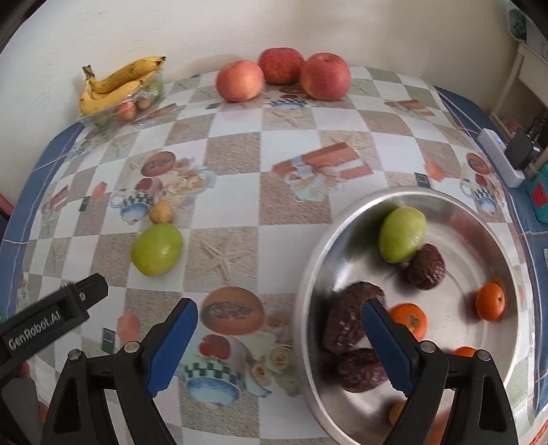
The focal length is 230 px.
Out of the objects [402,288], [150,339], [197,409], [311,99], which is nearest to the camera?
[150,339]

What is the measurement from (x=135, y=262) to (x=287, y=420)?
0.562ft

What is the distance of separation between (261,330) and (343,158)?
184 millimetres

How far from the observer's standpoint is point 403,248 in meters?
0.150

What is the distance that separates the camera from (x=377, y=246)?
0.176 meters

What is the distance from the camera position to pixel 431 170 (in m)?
0.213

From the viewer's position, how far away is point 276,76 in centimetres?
30.4

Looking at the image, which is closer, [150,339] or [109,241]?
[150,339]

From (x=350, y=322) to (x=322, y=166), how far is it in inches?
5.99

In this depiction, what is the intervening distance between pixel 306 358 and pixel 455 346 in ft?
0.475

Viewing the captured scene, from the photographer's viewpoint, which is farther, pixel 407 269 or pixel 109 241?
pixel 109 241

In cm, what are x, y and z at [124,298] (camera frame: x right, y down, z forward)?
(-14.2, 6.9, 16.9)

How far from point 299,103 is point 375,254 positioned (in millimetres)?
229

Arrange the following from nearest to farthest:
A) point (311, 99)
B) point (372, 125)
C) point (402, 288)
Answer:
point (402, 288)
point (372, 125)
point (311, 99)

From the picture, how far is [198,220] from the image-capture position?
204 millimetres

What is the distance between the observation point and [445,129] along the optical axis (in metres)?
0.255

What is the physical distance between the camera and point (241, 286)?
0.172 meters

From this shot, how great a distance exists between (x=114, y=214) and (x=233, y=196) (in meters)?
0.151

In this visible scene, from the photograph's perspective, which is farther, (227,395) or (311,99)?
(311,99)

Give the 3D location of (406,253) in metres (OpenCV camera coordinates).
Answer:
(0.102, 0.022, 0.150)

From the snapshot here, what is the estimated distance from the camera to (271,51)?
281mm

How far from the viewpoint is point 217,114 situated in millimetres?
280

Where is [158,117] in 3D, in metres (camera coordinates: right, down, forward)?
(-0.190, -0.178, 0.307)
